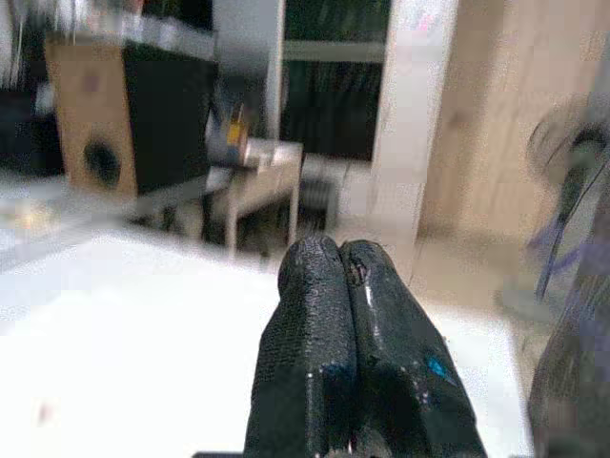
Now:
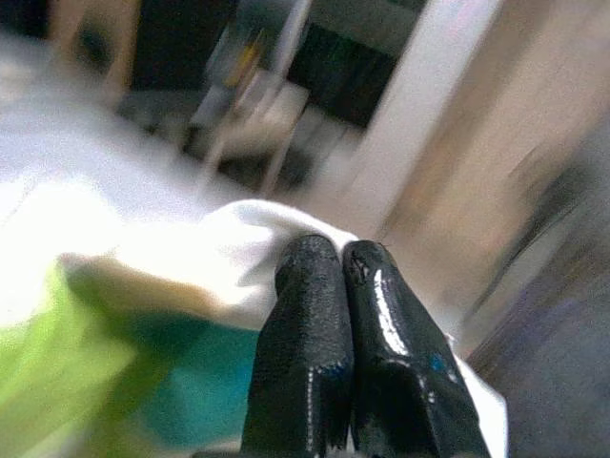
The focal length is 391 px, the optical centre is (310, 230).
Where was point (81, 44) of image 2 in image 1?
[89, 168]
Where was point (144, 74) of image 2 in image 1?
[147, 179]
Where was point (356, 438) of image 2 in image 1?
on the gripper
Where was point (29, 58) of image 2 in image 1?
[47, 198]
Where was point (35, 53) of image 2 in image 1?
[52, 192]
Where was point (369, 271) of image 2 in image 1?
on the gripper
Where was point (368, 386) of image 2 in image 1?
on the gripper
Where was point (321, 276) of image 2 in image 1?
on the gripper
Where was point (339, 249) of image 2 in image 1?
on the gripper
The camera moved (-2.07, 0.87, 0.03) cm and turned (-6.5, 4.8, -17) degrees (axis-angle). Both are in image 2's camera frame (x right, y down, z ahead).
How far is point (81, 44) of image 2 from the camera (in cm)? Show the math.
Same point in image 1: (89, 168)
Lens distortion: small
Without the rotation = (89, 168) rotated by (6.5, -4.8, 17) degrees = (73, 44)
Disparity in x = 73 - 81 = -8 px, too small to triangulate
Depth by eye ≈ 82.5 cm
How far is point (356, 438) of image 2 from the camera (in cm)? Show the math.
Same point in image 1: it moves with the camera, so can't triangulate
Depth by eye ≈ 6.3 cm
